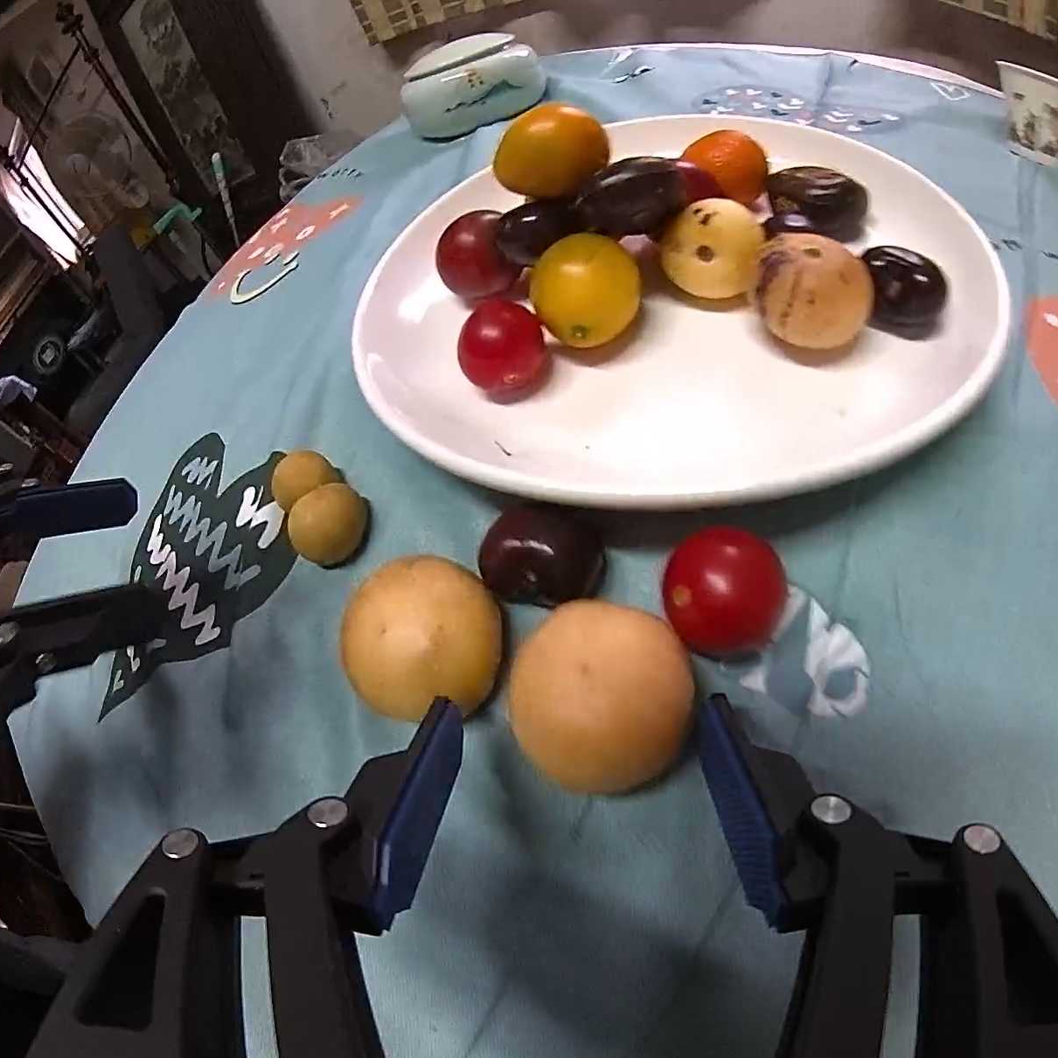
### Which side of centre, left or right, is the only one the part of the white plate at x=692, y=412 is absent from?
Left.

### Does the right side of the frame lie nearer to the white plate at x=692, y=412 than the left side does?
Yes.

